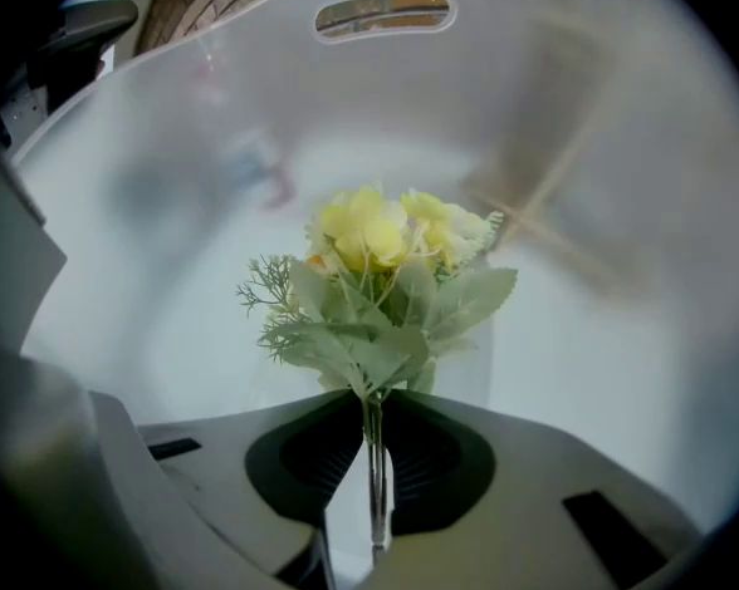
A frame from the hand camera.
what depth is point (251, 391) at
Approximately 0.176 metres.
what depth is point (551, 303) at
Approximately 0.146 metres.
what depth is point (321, 416) at
Approximately 0.072 metres.
what depth is point (500, 261) at
Approximately 0.167 metres.
what depth is point (253, 214) at
Approximately 0.231 metres.
what depth is point (293, 217) at
Approximately 0.212 metres.
